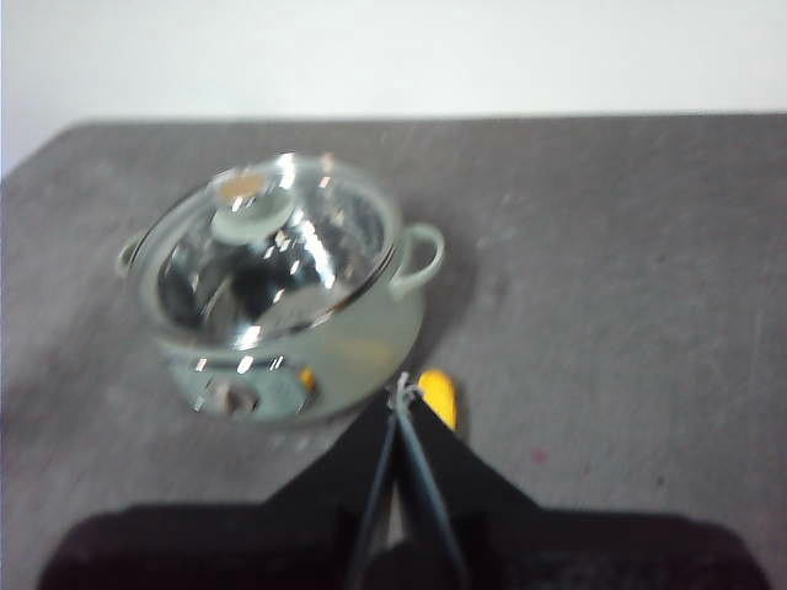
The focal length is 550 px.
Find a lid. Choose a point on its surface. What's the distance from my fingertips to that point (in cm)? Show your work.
Where the fingertips would meet: at (407, 426), depth: about 12.3 cm
Lid: at (285, 248), depth: about 56.9 cm
Forward = object depth - fingertip depth = 56.9 - 12.3 = 44.6 cm
Right of the fingertips: about -12.2 cm
Down from the fingertips: about -7.5 cm
Straight-line distance = sqrt(forward^2 + right^2 + down^2) = sqrt(44.6^2 + (-12.2)^2 + (-7.5)^2) = 46.8 cm
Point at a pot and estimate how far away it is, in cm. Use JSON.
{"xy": [277, 283], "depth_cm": 58.5}
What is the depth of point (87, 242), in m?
0.751
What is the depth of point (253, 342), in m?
0.402
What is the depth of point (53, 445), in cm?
53.4
